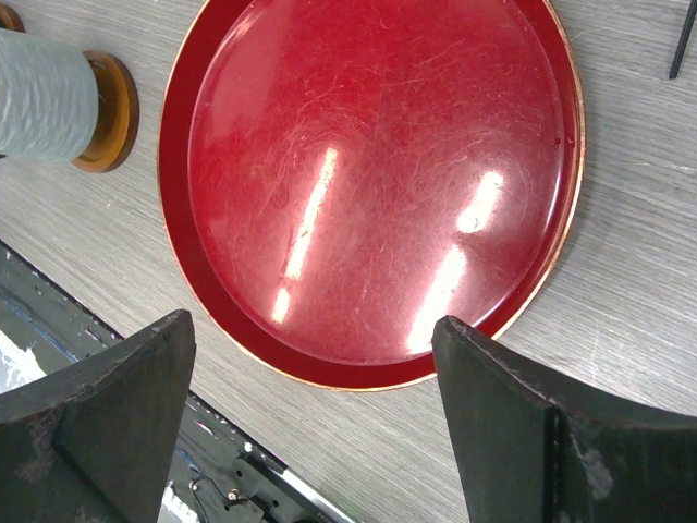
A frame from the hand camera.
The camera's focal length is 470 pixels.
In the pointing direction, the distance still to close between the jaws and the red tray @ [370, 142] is 7 inches.
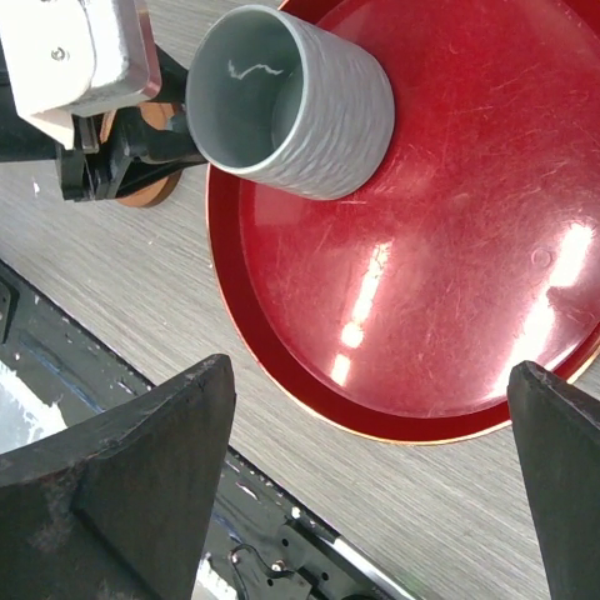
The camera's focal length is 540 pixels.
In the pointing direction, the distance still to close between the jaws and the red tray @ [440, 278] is 6 inches.
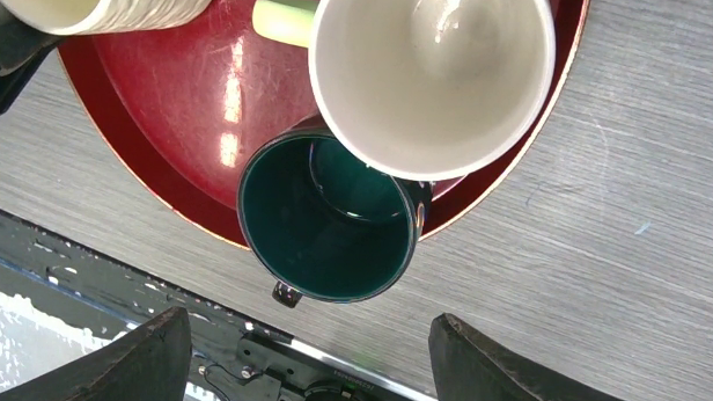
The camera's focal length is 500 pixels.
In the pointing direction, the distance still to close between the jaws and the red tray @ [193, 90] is 8 inches.
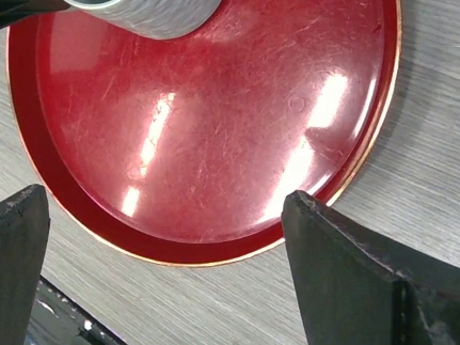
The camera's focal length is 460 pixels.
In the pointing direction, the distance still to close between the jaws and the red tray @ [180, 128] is 6 inches.
